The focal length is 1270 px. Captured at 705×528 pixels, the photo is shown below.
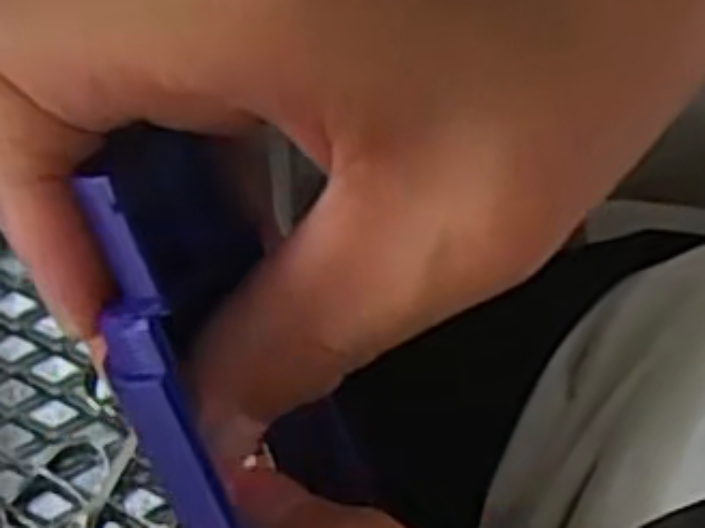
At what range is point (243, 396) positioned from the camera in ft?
0.65

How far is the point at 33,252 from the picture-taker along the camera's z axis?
0.19 metres

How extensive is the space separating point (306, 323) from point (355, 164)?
2.6 centimetres

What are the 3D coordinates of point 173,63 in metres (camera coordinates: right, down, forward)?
(-0.025, -0.027, 0.174)

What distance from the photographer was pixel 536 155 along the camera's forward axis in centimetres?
18.8

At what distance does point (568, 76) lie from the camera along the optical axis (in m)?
0.19

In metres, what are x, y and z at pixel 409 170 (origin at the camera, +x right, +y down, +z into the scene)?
(0.008, -0.014, 0.188)

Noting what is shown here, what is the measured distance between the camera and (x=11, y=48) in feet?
0.58

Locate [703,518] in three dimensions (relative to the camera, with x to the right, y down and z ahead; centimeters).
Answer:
(8.7, 6.3, 31.4)

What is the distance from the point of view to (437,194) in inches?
7.44

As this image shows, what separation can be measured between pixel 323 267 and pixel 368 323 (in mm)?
12

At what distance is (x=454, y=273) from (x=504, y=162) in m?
0.02

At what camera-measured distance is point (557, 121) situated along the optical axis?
188 mm

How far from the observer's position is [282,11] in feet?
0.56

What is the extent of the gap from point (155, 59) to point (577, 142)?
63 mm

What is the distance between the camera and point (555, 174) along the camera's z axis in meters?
0.19
